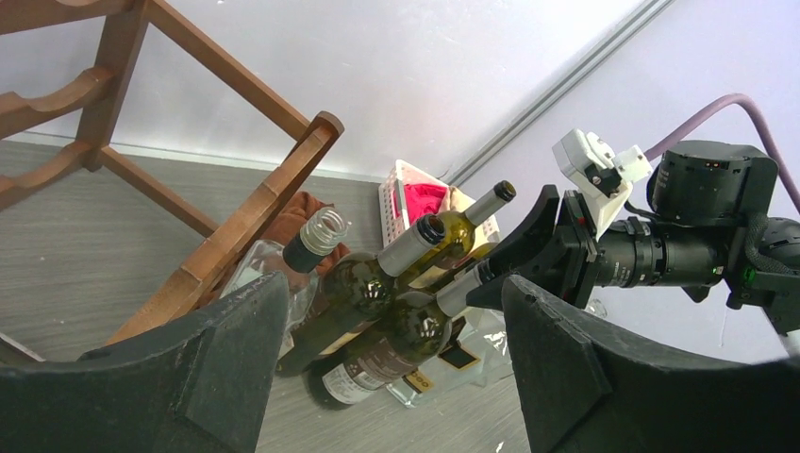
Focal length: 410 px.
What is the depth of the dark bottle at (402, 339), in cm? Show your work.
Real size ≈ 6.1 cm
Edges: (384, 315), (421, 362)
Apparent size = sqrt((421 - 384)^2 + (362 - 315)^2) = 60 px
Depth = focal length * real size / apparent size = 410 * 6.1 / 60 = 41.7 cm
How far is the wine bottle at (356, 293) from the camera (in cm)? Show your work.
Real size ≈ 6.8 cm
Edges: (331, 268), (379, 317)
Apparent size = sqrt((379 - 331)^2 + (317 - 268)^2) = 69 px
Depth = focal length * real size / apparent size = 410 * 6.8 / 69 = 40.4 cm
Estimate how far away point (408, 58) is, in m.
0.66
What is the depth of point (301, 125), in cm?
39.7
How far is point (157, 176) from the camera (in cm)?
54.7
